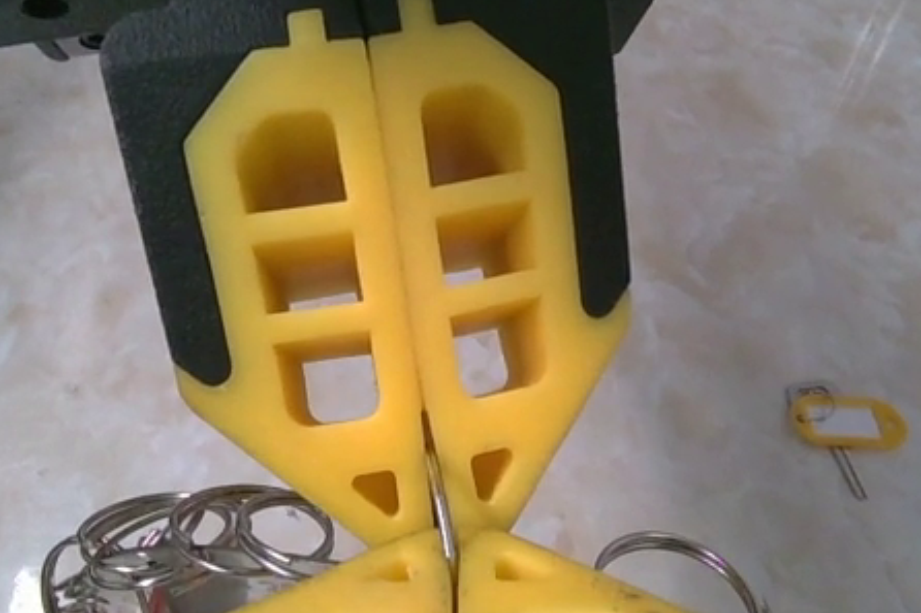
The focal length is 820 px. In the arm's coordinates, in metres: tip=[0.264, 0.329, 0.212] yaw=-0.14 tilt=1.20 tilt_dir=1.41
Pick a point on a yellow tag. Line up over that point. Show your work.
Yellow tag: pixel (833, 422)
Where the gripper would land: below the image
Error right in the image ≈ 0.165 m
Error up in the image ≈ 0.140 m
Image right, in the arm's axes = (cos(yaw), sin(yaw)) = (cos(-0.14), sin(-0.14)) = (0.990, -0.140)
Image up, in the arm's axes = (-sin(yaw), cos(yaw)) = (0.140, 0.990)
Move = error right × image right + error up × image up = 0.165 × (0.990, -0.140) + 0.140 × (0.140, 0.990) = (0.183, 0.115) m
Goal = tip + move = (0.264, 0.329) + (0.183, 0.115) = (0.447, 0.444) m
Distance to move = √(0.183² + 0.115²) = 0.216 m
Already lined up (within 0.02 m)? 0.216 ≥ 0.02, so no
